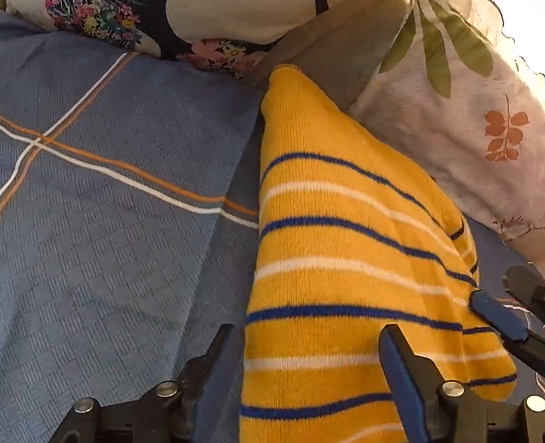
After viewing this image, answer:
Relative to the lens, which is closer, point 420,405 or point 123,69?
point 420,405

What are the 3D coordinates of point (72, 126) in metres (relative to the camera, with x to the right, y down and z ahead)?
(-0.147, -0.072, 0.174)

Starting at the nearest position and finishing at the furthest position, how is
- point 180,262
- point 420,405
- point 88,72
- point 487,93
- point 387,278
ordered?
point 420,405
point 387,278
point 180,262
point 88,72
point 487,93

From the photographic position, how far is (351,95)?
1.043ft

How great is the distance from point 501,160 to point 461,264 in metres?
0.201

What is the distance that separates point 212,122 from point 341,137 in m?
0.110

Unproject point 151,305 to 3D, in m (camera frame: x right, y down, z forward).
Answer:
(-0.064, 0.042, 0.143)

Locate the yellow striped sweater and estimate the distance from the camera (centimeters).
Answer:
[340, 294], 12.2 centimeters

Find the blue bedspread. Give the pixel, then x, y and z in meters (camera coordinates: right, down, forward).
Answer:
(69, 226), at (-0.117, -0.001, 0.143)

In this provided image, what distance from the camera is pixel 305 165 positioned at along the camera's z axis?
15.6 centimetres

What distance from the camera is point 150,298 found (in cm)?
14.5

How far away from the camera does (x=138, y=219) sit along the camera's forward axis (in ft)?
0.544

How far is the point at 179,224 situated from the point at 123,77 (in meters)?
0.152

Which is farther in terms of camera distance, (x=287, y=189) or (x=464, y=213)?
(x=464, y=213)

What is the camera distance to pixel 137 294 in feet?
0.469

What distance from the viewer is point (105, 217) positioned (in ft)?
0.513

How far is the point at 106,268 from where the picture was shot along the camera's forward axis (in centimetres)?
14.2

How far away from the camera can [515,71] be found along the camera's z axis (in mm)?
214

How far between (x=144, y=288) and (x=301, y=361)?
0.090 m
